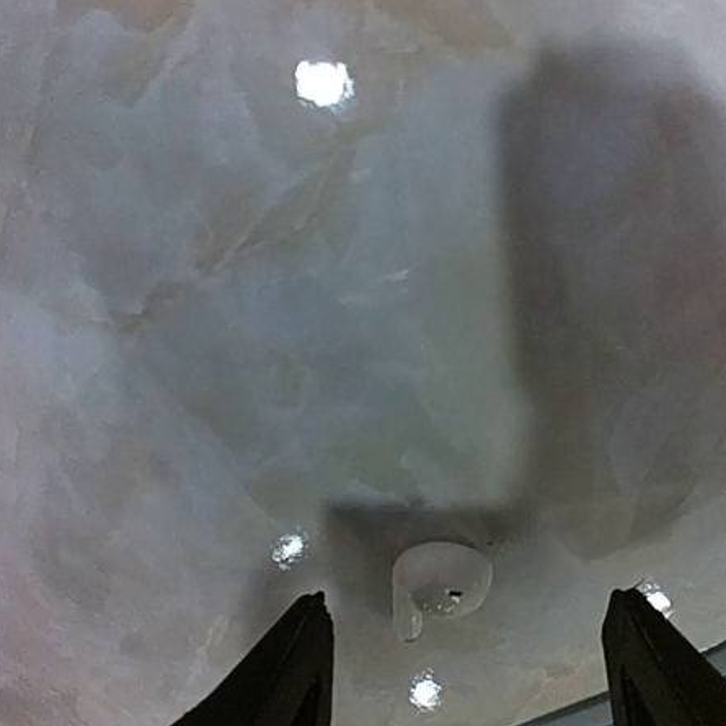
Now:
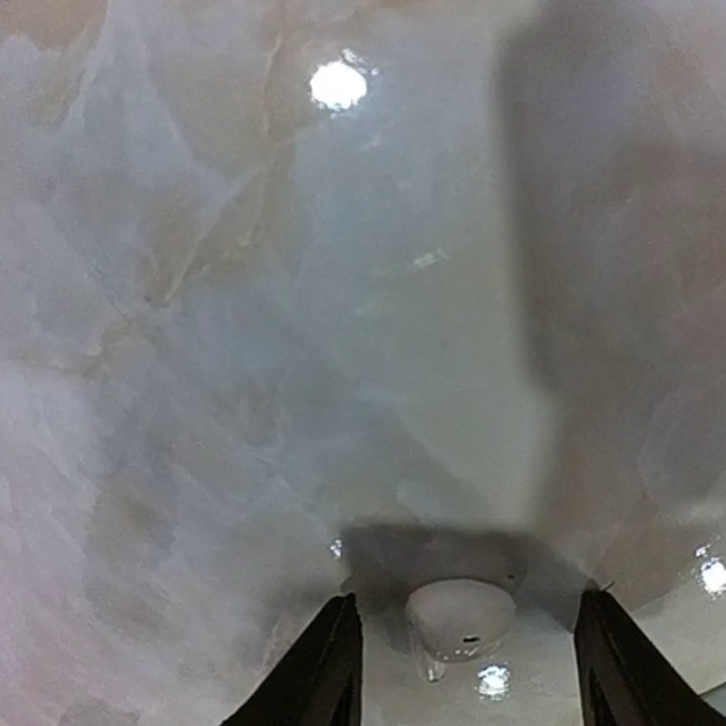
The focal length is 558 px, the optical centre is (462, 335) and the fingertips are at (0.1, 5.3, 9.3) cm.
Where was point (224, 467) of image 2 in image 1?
[245, 425]
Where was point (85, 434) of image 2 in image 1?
[111, 387]
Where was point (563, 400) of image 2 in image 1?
[548, 390]
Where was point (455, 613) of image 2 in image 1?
[439, 573]
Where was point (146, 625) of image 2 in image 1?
[135, 580]
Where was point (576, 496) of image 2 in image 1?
[554, 473]
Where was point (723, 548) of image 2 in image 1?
[674, 532]
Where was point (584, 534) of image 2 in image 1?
[557, 508]
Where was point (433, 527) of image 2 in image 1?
[426, 493]
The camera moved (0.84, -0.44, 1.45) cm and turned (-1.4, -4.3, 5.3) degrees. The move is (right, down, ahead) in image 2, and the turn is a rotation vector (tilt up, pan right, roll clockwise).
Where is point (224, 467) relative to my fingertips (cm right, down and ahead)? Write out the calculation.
Same point in image 1: (245, 425)
Lens distortion: too large to triangulate
Depth by eye ≈ 8.4 cm
Right of the camera ≈ -3.9 cm
Down from the camera ≈ 2.2 cm
From the fingertips = (right, down, depth) - fingertips = (-3.9, 2.2, 8.4) - (0.1, 5.3, 9.3) = (-4.0, -3.1, -0.9) cm
Between the fingers? no
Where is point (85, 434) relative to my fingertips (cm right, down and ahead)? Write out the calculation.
Same point in image 1: (111, 387)
Lens distortion: too large to triangulate
Depth by eye ≈ 8.4 cm
Right of the camera ≈ -6.9 cm
Down from the camera ≈ 1.8 cm
From the fingertips = (right, down, depth) - fingertips = (-6.9, 1.8, 8.4) - (0.1, 5.3, 9.3) = (-7.0, -3.5, -0.9) cm
Between the fingers? no
